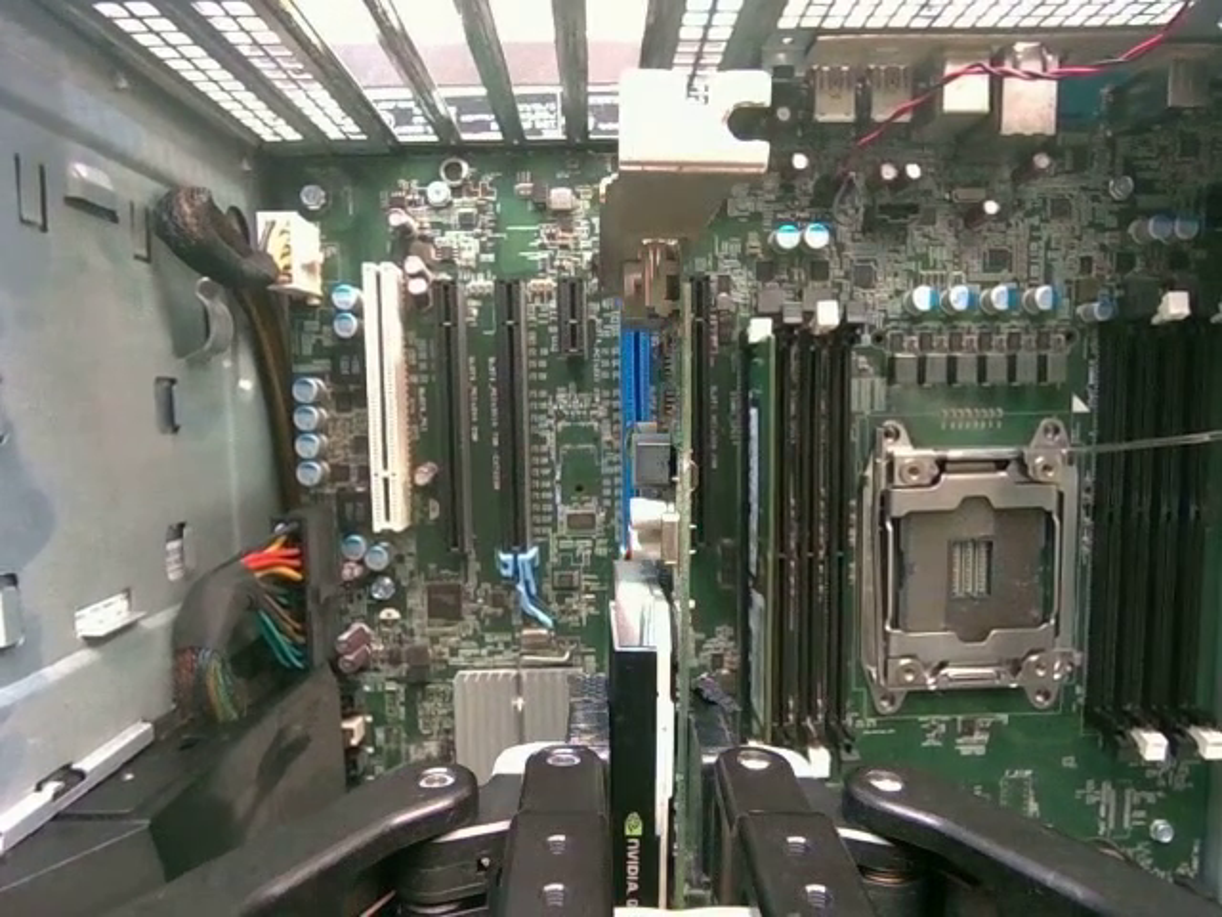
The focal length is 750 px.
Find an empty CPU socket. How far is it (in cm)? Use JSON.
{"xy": [970, 575], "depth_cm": 25.9}
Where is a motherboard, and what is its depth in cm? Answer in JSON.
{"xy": [575, 495], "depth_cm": 25.6}
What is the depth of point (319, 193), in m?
0.24
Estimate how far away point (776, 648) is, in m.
0.26
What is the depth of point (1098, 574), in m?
0.26
